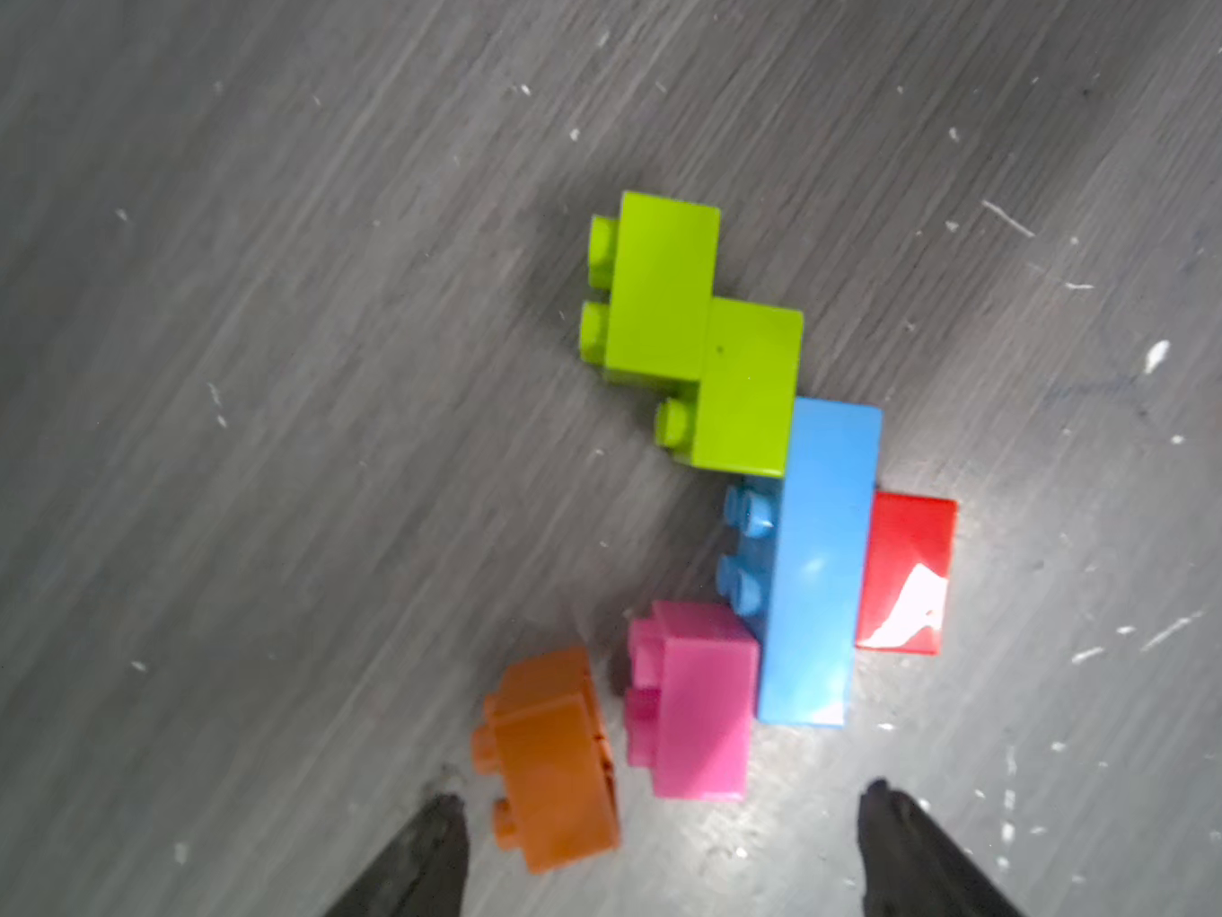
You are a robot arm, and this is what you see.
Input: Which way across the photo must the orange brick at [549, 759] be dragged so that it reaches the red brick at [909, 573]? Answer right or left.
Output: right
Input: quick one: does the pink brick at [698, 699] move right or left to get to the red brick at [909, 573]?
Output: right
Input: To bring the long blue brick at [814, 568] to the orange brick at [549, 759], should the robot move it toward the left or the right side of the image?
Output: left
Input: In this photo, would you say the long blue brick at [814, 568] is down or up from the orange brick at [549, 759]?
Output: up
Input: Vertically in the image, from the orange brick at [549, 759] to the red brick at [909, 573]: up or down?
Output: up
